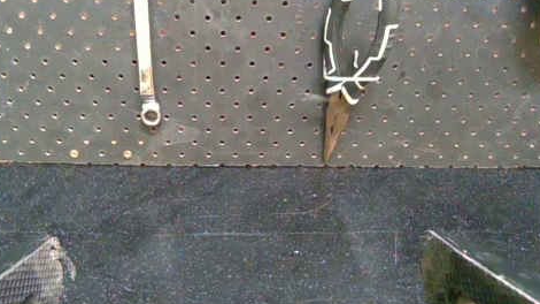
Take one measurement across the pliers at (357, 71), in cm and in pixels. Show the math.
Real span ≈ 5.2 cm
Edge pixels: (323, 62), (379, 78)
Span in the image = √((379 − 323)² + (78 − 62)²) = 58 px
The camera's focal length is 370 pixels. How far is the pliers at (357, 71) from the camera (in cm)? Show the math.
Depth = focal length × real span ÷ span in the image = 370 × 5.2 ÷ 58 = 33.2 cm
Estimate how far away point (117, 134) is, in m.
0.360
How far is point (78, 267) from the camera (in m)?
0.270
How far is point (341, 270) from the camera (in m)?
0.272
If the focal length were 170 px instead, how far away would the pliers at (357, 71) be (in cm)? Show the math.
Depth = focal length × real span ÷ span in the image = 170 × 5.2 ÷ 58 = 15.2 cm
